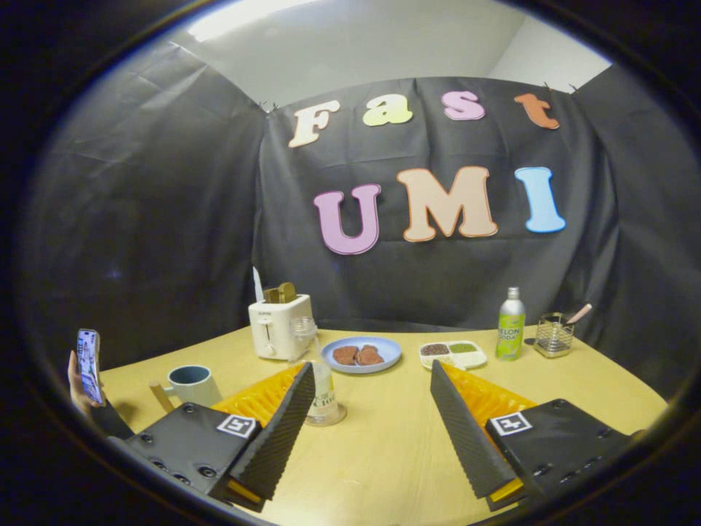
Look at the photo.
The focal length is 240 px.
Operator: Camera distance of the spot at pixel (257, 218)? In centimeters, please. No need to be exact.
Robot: roughly 132 centimeters
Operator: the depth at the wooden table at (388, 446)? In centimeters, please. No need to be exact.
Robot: roughly 24 centimeters
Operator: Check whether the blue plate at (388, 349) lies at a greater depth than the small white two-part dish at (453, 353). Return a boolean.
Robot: true
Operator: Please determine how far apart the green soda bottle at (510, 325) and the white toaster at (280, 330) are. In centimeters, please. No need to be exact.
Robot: roughly 57 centimeters
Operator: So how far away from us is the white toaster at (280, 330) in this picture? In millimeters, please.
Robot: roughly 601 millimeters
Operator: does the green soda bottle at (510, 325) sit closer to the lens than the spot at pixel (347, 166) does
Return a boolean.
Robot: true
